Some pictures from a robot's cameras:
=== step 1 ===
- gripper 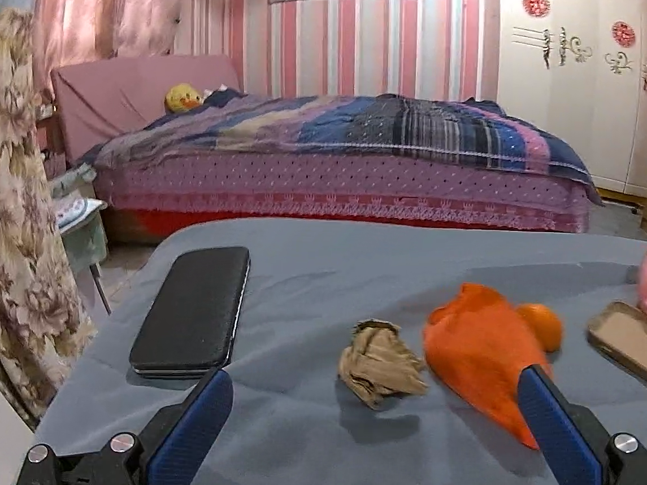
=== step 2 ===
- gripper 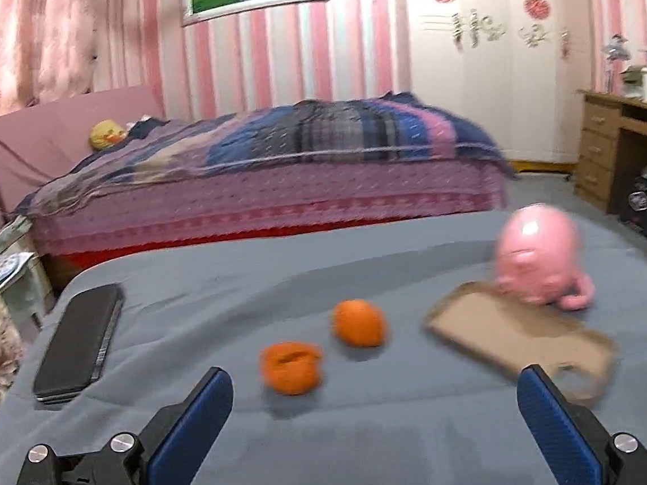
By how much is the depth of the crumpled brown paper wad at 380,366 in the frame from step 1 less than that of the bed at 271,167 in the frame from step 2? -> 870 millimeters
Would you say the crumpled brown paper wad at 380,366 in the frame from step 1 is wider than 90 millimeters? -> no
